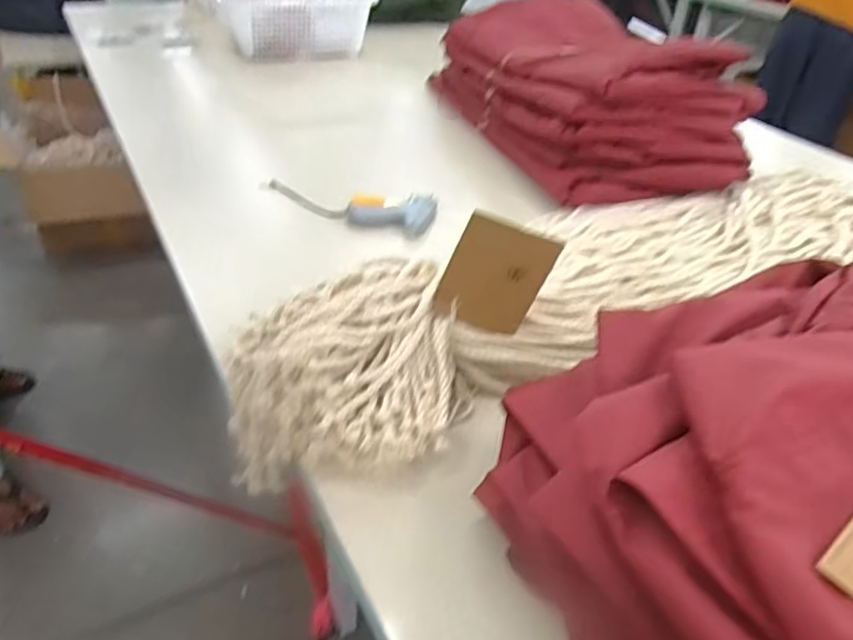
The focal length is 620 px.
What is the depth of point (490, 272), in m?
0.551
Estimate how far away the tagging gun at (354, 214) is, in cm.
88.5
